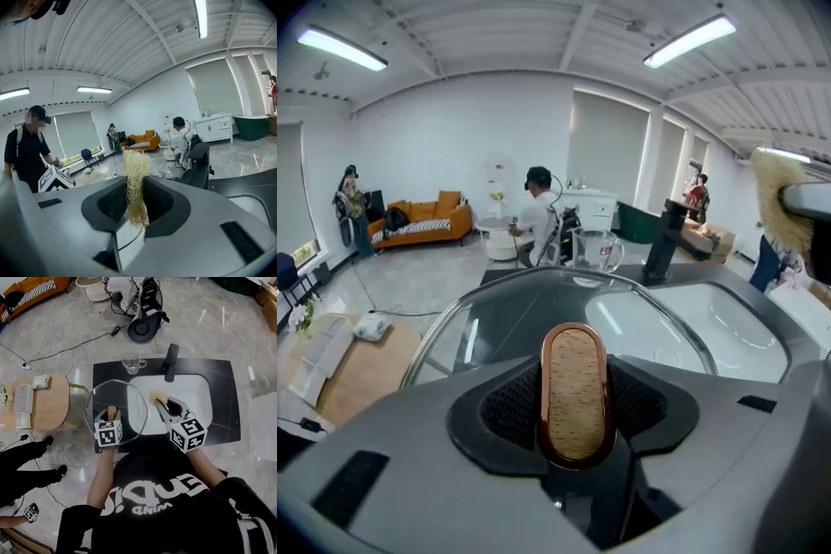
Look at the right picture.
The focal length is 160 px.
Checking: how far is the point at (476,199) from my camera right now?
2.48 meters
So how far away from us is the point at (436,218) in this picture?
2.27 meters
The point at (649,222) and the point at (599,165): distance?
1.35 meters
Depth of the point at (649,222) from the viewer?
2.53 meters
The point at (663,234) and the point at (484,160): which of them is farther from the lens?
The point at (484,160)
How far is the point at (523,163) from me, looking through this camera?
2.28 meters
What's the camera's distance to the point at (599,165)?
2.49 meters
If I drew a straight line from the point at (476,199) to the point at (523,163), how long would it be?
0.96 meters
